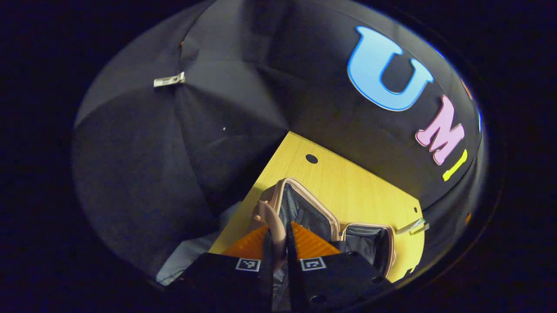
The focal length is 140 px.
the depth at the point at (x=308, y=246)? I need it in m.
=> 0.087 metres
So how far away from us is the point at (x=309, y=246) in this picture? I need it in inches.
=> 3.4 inches
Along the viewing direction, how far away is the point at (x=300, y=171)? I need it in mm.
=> 427 millimetres
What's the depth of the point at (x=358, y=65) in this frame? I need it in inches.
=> 10.3 inches
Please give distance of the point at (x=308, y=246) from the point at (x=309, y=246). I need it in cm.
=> 0.1 centimetres
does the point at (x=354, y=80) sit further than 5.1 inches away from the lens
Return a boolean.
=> true
